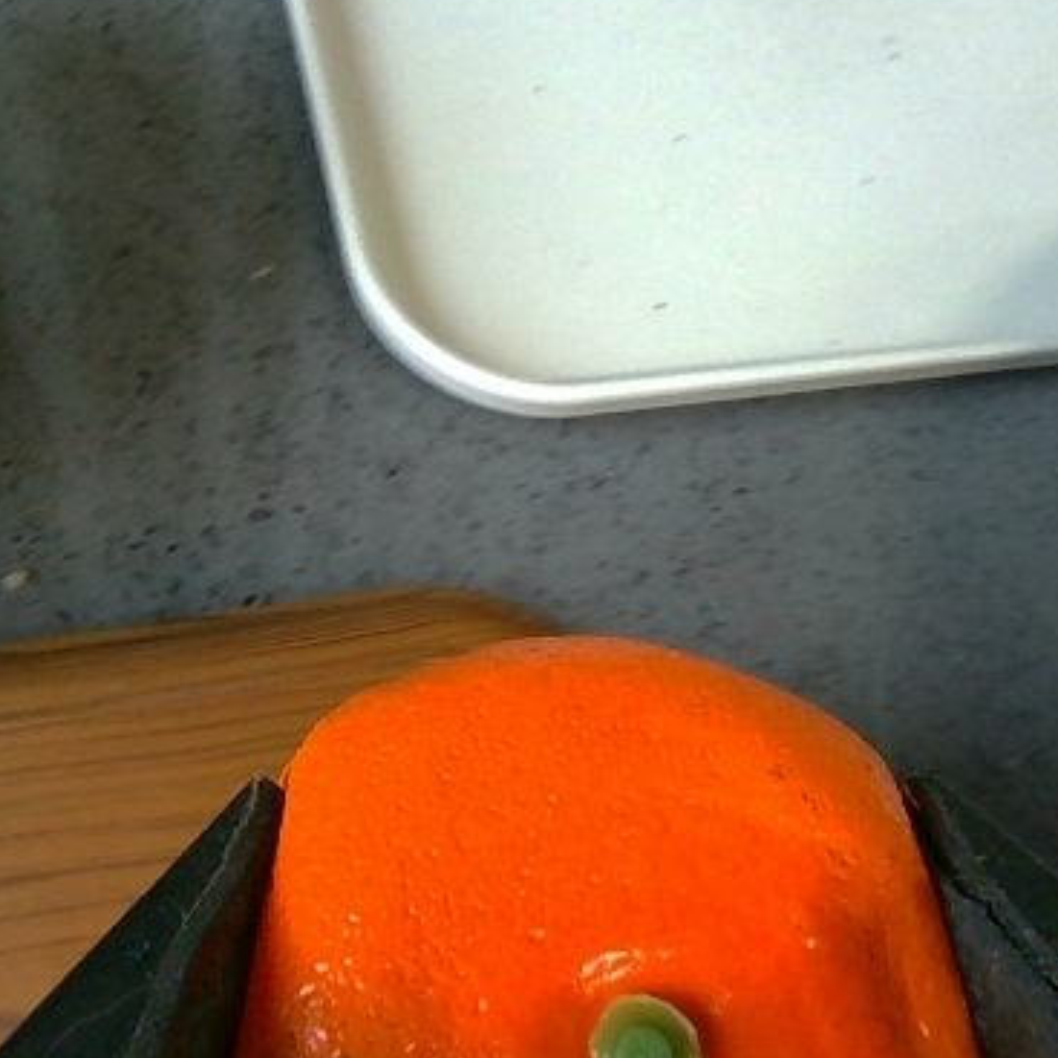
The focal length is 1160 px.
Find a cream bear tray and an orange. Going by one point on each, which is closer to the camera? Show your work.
Cream bear tray: at (704, 131), depth: about 22.9 cm
Orange: at (583, 872), depth: about 8.1 cm
Compare the depths: 8.1 < 22.9
Answer: orange
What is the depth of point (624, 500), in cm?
19.1
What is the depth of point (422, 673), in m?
0.096
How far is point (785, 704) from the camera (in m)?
0.092
